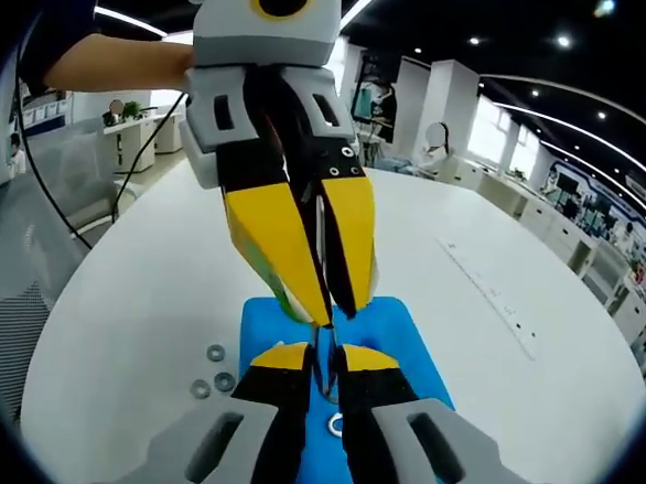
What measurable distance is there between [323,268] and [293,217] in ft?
0.070

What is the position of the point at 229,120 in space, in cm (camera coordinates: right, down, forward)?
(-3.7, -4.8, 7.9)

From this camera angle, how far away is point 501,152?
4.082 metres

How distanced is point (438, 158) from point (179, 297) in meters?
2.281

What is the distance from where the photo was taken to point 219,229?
314mm

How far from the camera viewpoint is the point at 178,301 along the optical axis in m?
0.195

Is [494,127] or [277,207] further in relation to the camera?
[494,127]

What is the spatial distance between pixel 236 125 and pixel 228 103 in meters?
0.016

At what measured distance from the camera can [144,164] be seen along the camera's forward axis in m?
2.449

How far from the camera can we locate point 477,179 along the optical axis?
247.5 centimetres

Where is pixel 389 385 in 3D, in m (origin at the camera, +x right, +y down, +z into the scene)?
(0.024, 0.051, 0.070)

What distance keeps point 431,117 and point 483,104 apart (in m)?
1.704

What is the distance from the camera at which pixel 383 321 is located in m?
0.183

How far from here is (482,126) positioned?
12.322 feet

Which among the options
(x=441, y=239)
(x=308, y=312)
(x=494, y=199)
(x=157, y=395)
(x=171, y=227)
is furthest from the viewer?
(x=494, y=199)

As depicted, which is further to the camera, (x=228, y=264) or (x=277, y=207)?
(x=228, y=264)

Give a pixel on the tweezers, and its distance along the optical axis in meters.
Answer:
(321, 246), 0.082 meters

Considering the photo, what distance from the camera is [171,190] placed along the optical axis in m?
0.403
